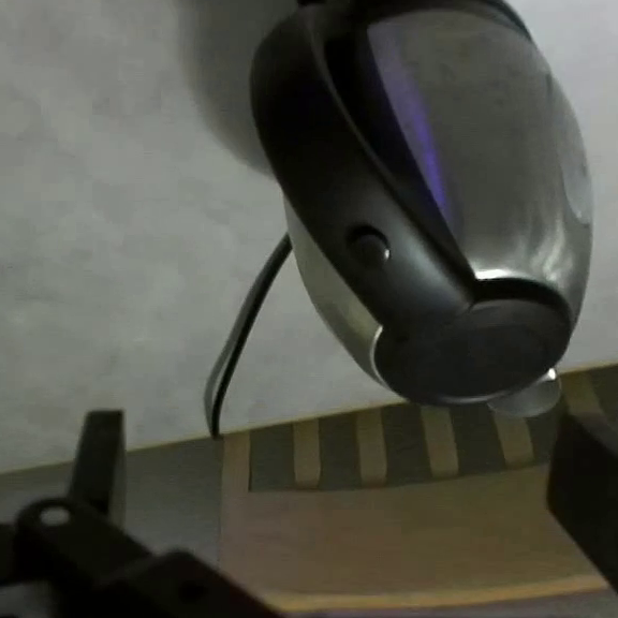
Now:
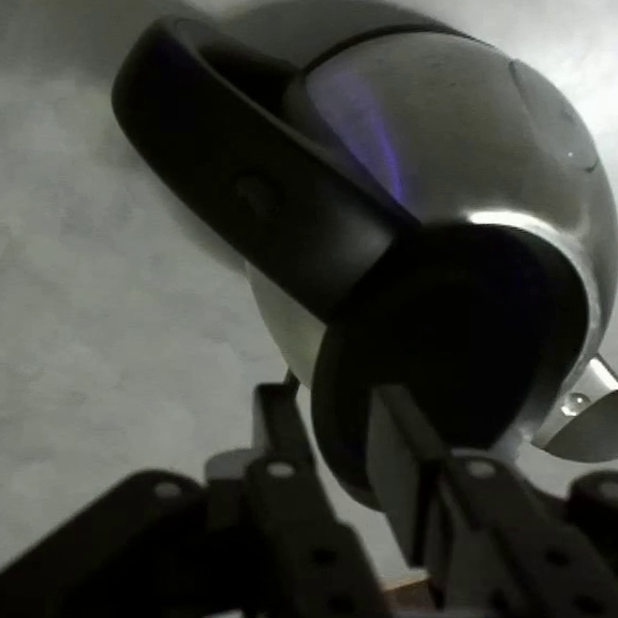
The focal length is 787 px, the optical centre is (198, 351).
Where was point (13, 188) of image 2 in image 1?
[48, 67]
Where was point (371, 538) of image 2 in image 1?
[313, 380]
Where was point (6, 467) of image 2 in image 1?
[6, 301]
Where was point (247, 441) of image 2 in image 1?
[227, 302]
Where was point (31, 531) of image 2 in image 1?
[22, 353]
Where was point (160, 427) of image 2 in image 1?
[153, 284]
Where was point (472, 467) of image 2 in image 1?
on the gripper
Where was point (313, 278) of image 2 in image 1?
[387, 312]
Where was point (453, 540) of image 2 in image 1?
on the gripper
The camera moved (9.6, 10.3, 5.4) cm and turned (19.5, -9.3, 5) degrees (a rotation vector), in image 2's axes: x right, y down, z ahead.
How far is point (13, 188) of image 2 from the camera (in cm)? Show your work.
Same point in image 1: (48, 67)
Lens distortion: small
Corrected for the turn = (48, 67) rotated by (-19.5, 9.3, -5) degrees = (172, 356)
Shift in y = 356 − 188 = 168 px
Pixels from centre = 356 − 351 = 5 px
Depth = (focal length × move down − pixels from centre × move ahead) / shift = (787 × 10.3 − 5 × 5.4) / 168 = (8106.1 − 27) / 168 = 8079.1 / 168 = 48.1 cm
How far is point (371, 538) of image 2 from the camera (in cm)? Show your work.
Same point in image 1: (313, 380)
Lens distortion: small
Corrected for the turn = (313, 380) rotated by (-19.5, 9.3, -5) degrees = (478, 652)
Shift in y = 652 − 538 = 114 px
Pixels from centre = 652 − 351 = 301 px
Depth = (focal length × move down − pixels from centre × move ahead) / shift = (787 × 10.3 − 301 × 5.4) / 114 = (8106.1 − 1625.4) / 114 = 6480.7 / 114 = 56.8 cm
